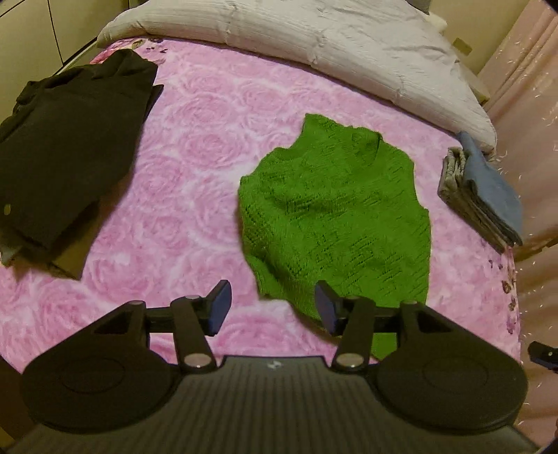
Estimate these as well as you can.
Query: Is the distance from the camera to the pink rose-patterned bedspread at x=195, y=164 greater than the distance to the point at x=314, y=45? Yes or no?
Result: No.
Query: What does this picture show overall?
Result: A robot gripper's view looking down at a bed with a pink floral cover, on which several garments are lying, with a pale pillow or bolster along the far side.
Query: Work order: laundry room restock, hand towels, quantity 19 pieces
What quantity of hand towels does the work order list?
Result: 19 pieces
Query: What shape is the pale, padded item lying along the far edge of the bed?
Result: Long and roughly rectangular
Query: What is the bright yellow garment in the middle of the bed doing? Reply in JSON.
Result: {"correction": "The garment in the middle of the bed is green, not yellow", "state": "lying spread out on the bed"}
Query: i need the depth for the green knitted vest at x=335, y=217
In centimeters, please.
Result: 43.5 centimeters.
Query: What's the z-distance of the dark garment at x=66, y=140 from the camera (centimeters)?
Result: 27.3 centimeters.
